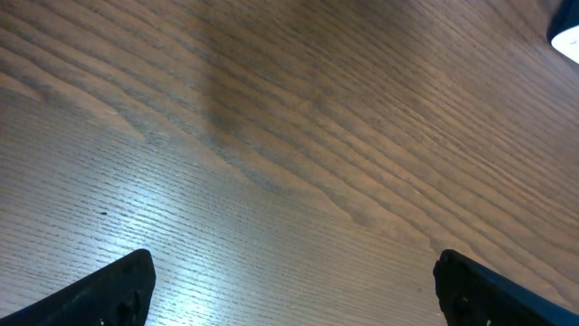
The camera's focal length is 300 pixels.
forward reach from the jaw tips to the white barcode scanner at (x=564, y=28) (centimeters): 18
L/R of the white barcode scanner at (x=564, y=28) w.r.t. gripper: right
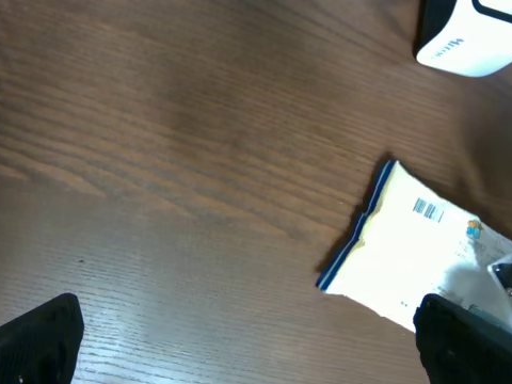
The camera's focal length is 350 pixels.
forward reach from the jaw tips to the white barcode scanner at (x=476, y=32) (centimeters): 26
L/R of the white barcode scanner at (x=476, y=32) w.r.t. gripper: right
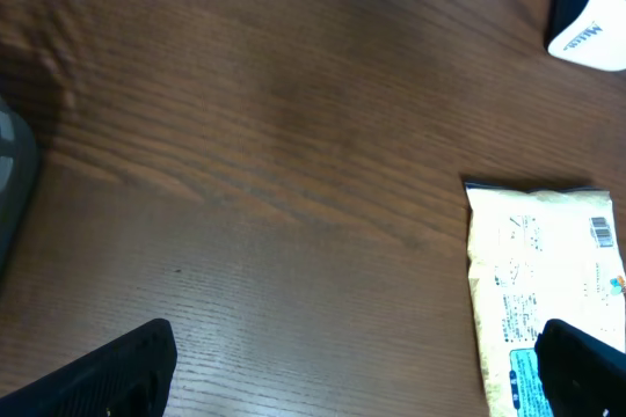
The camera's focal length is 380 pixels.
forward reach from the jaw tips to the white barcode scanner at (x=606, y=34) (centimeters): 27
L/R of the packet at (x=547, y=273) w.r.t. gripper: right
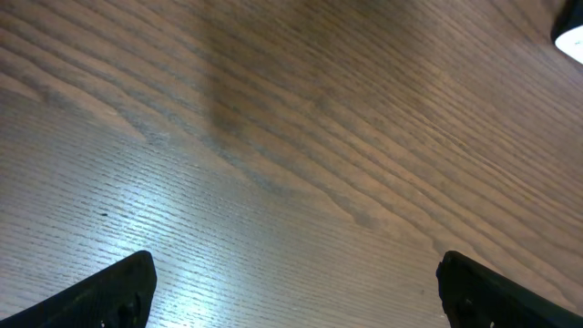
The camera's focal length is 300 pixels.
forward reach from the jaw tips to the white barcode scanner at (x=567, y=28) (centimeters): 18
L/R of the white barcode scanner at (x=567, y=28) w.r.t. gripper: right
